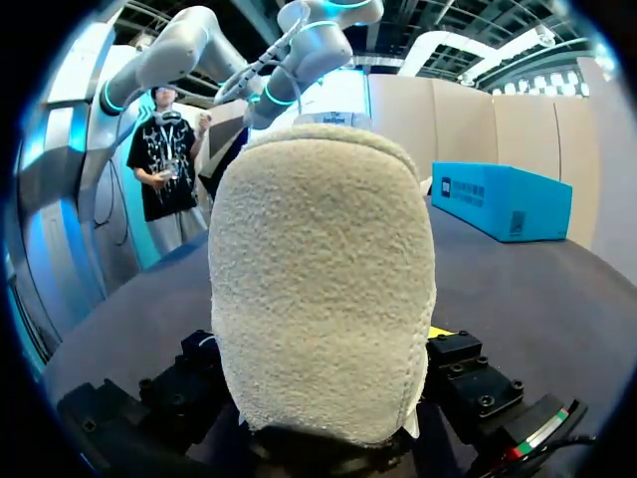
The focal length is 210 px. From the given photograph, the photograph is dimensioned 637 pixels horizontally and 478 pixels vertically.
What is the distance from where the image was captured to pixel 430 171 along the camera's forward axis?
1786 mm

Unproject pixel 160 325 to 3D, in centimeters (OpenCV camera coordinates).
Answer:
(-16.9, 7.9, 14.3)

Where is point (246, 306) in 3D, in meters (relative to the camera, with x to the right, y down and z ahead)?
(-0.022, 0.016, 0.050)

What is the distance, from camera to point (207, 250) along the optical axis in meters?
0.332

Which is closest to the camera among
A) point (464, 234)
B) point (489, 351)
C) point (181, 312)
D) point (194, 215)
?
point (489, 351)

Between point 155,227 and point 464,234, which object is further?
point 155,227

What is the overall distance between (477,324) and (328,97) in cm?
188.7

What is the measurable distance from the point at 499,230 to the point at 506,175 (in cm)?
10.4

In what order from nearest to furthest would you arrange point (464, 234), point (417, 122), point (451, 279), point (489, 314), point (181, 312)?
point (489, 314) < point (181, 312) < point (451, 279) < point (464, 234) < point (417, 122)

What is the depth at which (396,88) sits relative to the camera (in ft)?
4.996

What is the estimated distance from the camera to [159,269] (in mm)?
257

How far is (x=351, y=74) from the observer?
1366 mm

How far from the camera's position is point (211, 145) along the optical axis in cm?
200.1

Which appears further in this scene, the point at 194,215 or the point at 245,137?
the point at 245,137

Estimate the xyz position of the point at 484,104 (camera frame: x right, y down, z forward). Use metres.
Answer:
(1.625, -1.512, 1.410)

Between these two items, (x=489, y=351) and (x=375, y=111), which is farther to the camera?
(x=375, y=111)

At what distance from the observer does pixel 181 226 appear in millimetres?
1068

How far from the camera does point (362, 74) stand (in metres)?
1.362

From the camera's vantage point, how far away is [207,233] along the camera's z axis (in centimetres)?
43.1

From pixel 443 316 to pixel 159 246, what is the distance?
140.7cm

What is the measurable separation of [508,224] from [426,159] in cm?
175.8

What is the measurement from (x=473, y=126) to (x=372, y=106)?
3.527ft

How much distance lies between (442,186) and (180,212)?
1.341 metres
